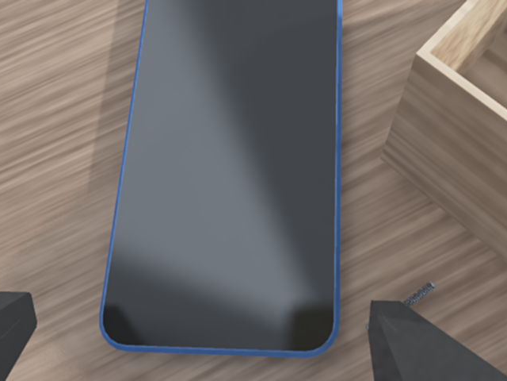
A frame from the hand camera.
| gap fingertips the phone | 0.050 m |
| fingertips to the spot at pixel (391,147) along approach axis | 0.044 m |
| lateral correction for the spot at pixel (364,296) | right |
